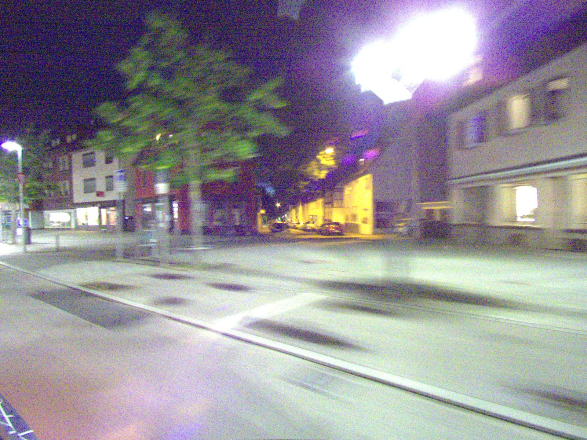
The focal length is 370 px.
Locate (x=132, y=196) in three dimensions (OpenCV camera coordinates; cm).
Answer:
(-1655, -233, 3732)

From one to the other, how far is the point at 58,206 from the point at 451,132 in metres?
43.8

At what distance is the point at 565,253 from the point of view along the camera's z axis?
10855 millimetres

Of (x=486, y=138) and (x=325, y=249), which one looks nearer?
(x=325, y=249)

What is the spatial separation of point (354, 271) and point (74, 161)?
4276 centimetres

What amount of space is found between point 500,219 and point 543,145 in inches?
147

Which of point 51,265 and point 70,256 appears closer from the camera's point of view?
point 51,265

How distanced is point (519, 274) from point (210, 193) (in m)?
25.3

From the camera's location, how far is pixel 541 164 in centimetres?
1345

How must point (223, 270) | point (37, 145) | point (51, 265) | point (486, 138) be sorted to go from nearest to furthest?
point (223, 270), point (51, 265), point (486, 138), point (37, 145)

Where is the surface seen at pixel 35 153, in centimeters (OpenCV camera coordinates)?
(-1576, -398, 2201)

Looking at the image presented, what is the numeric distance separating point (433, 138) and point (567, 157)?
80.9 ft

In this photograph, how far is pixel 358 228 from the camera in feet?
131

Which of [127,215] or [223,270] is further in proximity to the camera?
[127,215]

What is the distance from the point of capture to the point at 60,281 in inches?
345

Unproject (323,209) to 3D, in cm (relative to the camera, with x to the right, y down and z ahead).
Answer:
(522, -174, 6406)

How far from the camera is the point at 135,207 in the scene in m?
37.6

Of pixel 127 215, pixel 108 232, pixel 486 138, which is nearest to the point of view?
pixel 486 138

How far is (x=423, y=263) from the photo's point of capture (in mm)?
9743

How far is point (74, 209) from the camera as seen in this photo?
41.9m

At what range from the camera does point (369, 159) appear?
38024 mm

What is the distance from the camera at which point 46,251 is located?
53.1 feet

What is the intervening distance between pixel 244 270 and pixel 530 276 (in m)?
6.33
